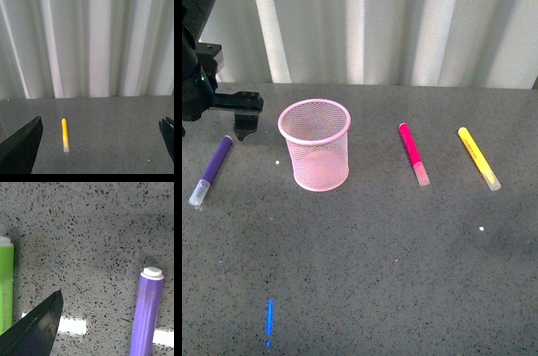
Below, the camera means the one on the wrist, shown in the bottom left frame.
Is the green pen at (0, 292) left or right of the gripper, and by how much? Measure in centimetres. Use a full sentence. Seen from the wrist camera, the green pen at (0, 292) is offset from the fingertips by 9.4 centimetres to the left.
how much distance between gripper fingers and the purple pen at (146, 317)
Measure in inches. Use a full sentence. The straight-line distance between the gripper tips and the purple pen at (146, 317) is 1.0 inches.
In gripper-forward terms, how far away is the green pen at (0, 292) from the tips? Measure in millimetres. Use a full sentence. The remaining forward travel before the fingers are even with the green pen at (0, 292) is 21 millimetres.
